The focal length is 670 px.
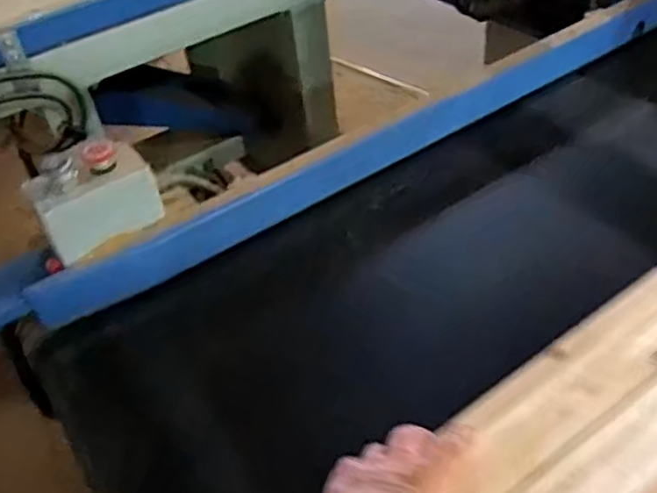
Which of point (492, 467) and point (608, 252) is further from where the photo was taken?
point (608, 252)

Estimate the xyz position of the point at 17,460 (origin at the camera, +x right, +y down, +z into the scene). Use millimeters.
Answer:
(-726, 500, 1568)

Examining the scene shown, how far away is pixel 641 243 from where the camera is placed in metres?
0.77

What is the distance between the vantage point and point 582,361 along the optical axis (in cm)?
59.4

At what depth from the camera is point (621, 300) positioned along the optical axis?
2.101ft

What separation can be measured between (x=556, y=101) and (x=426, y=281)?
381 millimetres

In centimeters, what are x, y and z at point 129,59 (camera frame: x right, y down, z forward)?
(-43.1, -40.5, 145.3)

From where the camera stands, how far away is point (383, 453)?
51.5 centimetres

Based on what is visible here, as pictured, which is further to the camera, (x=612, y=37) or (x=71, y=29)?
(x=71, y=29)

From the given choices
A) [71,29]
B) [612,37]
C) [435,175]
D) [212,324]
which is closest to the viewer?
[212,324]

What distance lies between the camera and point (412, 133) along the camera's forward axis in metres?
0.90

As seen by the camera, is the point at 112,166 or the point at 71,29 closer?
the point at 112,166

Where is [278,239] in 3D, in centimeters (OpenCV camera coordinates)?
(-6.0, -0.9, 80.8)

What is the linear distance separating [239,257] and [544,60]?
0.54 metres

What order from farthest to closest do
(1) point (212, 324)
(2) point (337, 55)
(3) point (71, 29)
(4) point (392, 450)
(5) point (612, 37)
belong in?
(2) point (337, 55), (3) point (71, 29), (5) point (612, 37), (1) point (212, 324), (4) point (392, 450)

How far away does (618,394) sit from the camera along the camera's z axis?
56.7 centimetres

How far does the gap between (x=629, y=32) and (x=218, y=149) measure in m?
1.23

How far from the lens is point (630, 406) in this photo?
558 millimetres

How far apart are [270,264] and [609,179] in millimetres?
432

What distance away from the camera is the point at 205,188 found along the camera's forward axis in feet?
2.79

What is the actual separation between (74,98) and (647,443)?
125.8 cm

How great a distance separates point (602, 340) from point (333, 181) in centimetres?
38.9

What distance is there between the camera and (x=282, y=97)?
2.17m
